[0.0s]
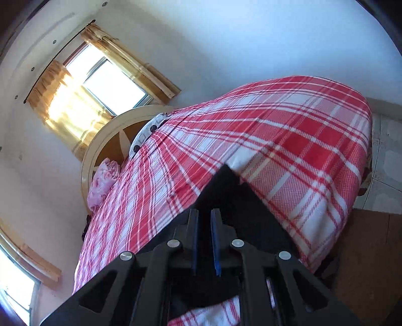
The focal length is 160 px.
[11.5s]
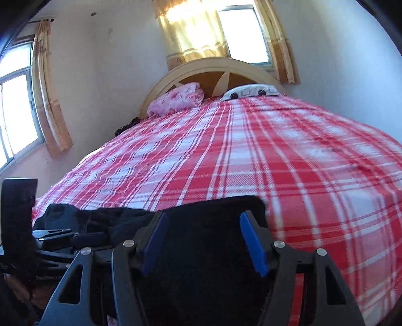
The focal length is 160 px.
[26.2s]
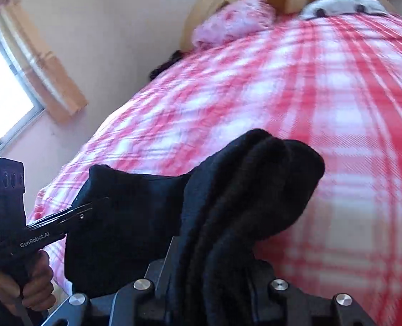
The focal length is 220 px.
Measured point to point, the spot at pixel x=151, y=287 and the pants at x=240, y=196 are 0.053 m apart.
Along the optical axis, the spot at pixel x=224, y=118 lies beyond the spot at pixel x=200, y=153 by 0.069 m.
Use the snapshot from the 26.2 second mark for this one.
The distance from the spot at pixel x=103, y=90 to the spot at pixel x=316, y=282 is 2.036 m.
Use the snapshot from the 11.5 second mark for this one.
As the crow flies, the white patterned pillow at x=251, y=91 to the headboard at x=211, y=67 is 0.616 m.
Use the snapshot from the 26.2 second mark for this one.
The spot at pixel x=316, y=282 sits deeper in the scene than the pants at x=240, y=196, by 0.024 m.
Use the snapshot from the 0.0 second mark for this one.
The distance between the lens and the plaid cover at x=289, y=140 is 0.193 m.
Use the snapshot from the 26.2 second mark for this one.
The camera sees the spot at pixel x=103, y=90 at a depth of 1.751 m.
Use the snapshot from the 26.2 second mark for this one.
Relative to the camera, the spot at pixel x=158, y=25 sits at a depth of 1.819 m.
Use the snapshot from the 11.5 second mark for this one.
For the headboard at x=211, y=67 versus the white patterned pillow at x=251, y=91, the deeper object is the headboard.
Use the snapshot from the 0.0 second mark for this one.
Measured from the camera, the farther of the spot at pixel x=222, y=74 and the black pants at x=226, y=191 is the spot at pixel x=222, y=74.
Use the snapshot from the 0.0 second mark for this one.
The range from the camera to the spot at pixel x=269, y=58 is 0.885 m.
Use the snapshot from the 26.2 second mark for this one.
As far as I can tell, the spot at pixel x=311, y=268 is 0.126 m from the camera.
